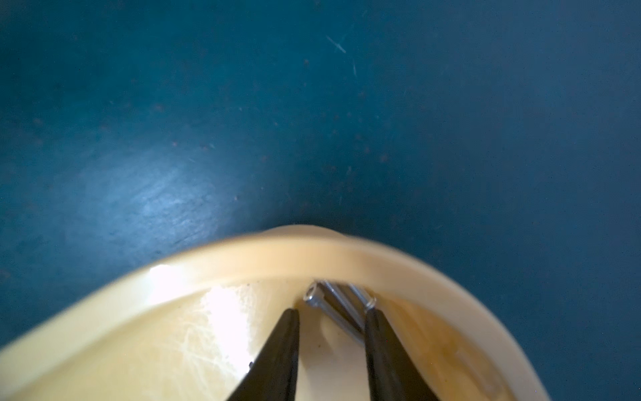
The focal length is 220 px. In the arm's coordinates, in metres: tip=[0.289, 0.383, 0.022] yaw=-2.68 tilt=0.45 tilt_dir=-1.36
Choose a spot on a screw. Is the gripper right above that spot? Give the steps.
Screw: pixel (314, 295)
Where the gripper would land: (322, 320)
Error right in the image: about -0.004 m
Error up in the image: about 0.011 m
Image right, in the arm's axes = (cos(yaw), sin(yaw)) = (cos(-2.68), sin(-2.68)) = (-0.895, -0.445)
Image up, in the arm's axes = (-sin(yaw), cos(yaw)) = (0.445, -0.895)
Move = error right * image right + error up * image up = -0.004 * (-0.895, -0.445) + 0.011 * (0.445, -0.895) = (0.008, -0.008) m
Goal = tip + move = (0.289, 0.383) + (0.008, -0.008) = (0.297, 0.375) m
Length of the move = sqrt(0.008^2 + (-0.008)^2) = 0.011 m
Lined up (within 0.02 m)? 0.011 < 0.02, so yes
